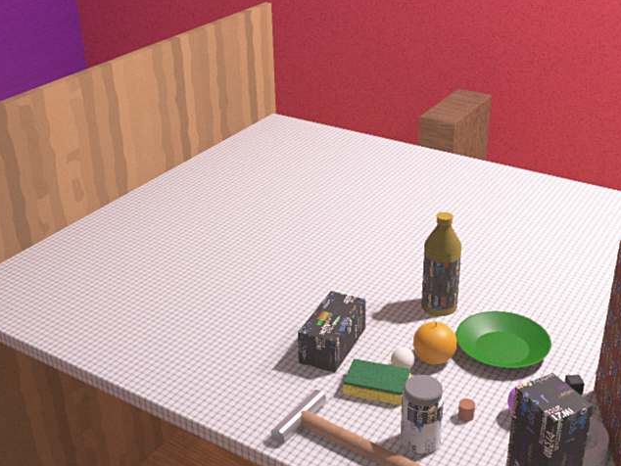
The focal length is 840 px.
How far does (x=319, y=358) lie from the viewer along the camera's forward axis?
142.9 cm

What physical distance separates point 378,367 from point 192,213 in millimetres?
722

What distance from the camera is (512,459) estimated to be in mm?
1142

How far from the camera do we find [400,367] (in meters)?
1.395

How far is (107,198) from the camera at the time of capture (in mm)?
1987

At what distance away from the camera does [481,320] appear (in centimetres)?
152.5

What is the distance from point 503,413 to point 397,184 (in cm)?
83.5

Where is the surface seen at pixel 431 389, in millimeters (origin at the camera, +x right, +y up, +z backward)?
(176, -228, -1225)

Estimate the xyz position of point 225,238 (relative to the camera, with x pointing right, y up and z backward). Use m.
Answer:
(-0.186, -0.012, -1.841)

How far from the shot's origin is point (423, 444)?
1.246 meters

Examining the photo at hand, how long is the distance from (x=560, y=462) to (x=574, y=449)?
0.024m

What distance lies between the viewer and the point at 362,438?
125.9cm

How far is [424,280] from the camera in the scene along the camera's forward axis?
1556 mm

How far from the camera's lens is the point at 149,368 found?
145.2cm

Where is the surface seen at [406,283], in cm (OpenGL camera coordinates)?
(19.0, -10.0, -166.9)

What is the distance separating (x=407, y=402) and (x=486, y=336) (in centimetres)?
33.4

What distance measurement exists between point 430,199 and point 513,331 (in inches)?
21.46

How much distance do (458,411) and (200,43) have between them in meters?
1.223
